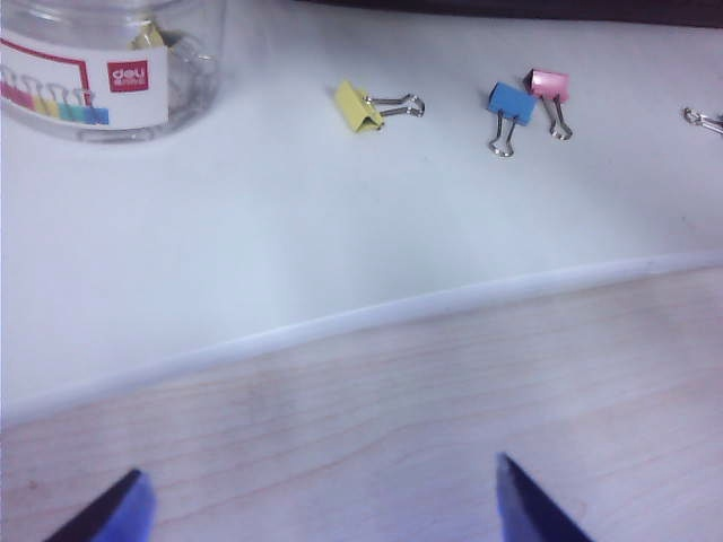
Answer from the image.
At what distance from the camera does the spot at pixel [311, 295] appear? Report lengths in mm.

202

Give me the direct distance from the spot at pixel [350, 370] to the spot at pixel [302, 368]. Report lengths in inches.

0.9

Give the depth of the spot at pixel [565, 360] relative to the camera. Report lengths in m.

0.293

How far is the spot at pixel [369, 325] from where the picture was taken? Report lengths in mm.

210

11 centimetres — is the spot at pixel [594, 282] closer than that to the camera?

no

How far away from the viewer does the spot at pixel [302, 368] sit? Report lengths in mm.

246

